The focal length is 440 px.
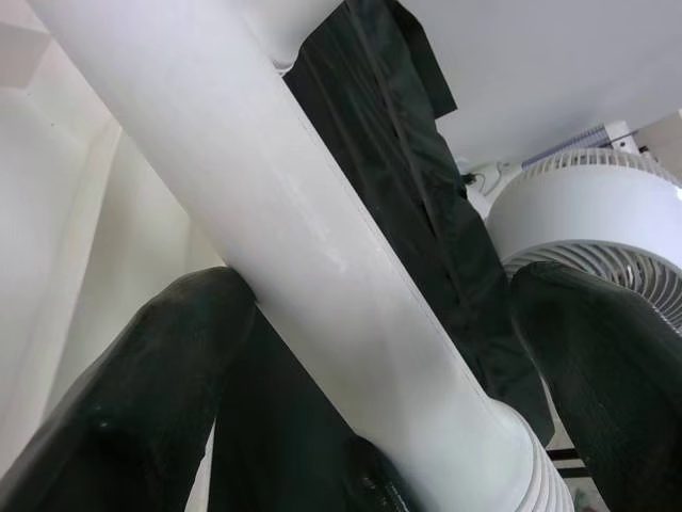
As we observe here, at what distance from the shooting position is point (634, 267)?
1.626 feet

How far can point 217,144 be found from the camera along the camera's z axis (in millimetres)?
79

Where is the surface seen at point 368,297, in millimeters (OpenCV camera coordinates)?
(5, 9, 86)

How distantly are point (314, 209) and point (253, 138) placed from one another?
1.7 centimetres

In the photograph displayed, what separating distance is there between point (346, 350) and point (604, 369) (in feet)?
0.147

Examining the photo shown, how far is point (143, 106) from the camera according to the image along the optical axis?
0.259ft

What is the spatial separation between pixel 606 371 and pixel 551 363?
1.6cm

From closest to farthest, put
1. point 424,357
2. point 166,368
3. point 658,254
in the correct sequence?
point 166,368, point 424,357, point 658,254

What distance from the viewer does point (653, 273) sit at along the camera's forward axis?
0.485 m

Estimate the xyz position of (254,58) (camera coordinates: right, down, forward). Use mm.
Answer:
(-17, -37, 83)

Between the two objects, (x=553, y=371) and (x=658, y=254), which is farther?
(x=658, y=254)

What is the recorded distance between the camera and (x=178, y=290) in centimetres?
7.6

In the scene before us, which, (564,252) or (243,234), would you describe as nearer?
(243,234)

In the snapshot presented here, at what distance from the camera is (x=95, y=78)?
0.080 meters

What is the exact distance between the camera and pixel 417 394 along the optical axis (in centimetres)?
8.9

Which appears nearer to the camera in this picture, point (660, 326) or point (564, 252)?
point (660, 326)

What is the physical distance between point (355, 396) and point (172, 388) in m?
0.041

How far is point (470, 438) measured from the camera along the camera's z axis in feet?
0.308

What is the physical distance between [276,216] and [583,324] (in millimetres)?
57

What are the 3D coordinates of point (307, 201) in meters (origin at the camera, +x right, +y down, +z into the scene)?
(-0.007, -0.010, 0.084)

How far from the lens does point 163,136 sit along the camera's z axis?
0.081 meters

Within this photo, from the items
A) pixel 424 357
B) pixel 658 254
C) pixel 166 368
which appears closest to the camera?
pixel 166 368
